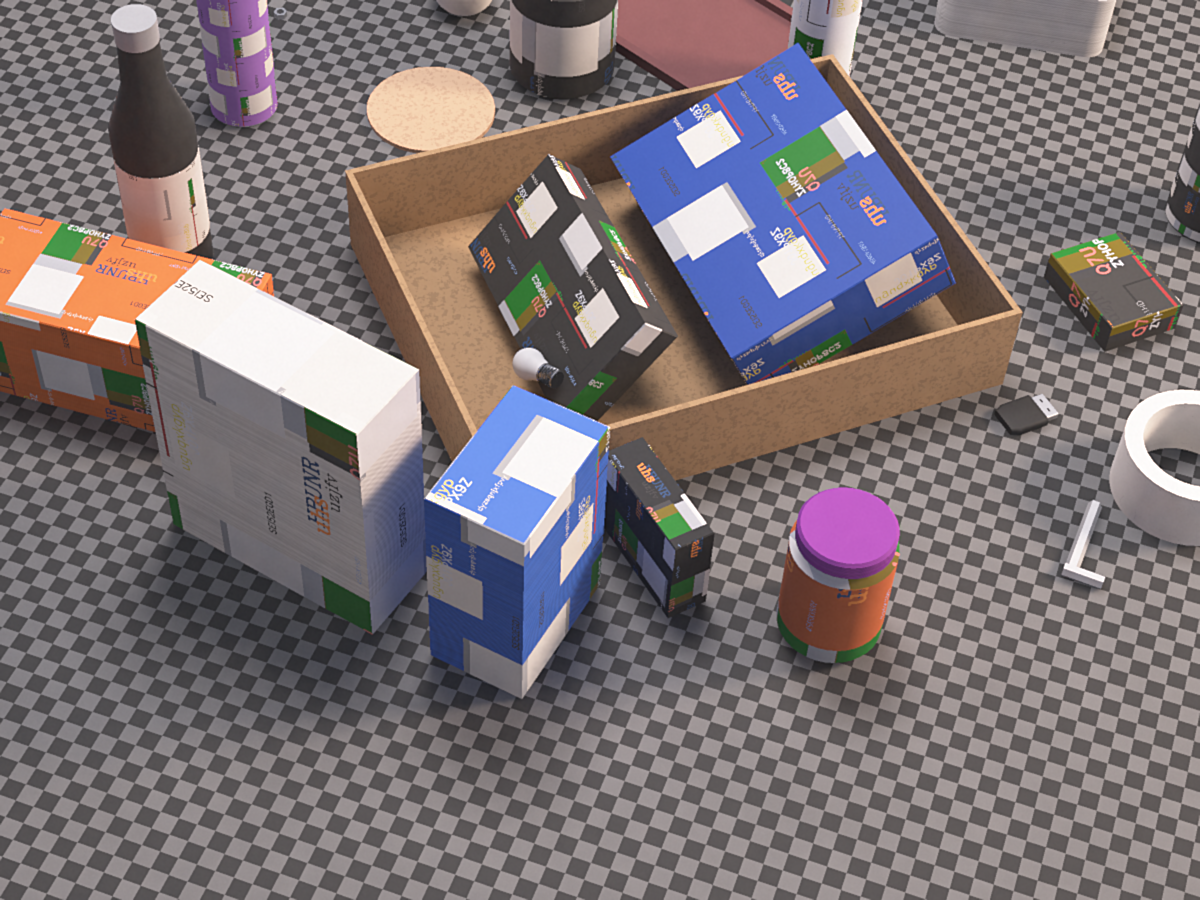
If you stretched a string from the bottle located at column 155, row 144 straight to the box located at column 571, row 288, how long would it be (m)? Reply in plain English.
That's roughly 0.30m.
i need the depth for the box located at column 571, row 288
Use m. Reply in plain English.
Maybe 1.46m.
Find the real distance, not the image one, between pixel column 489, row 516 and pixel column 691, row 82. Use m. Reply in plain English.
Best guess: 0.62m.
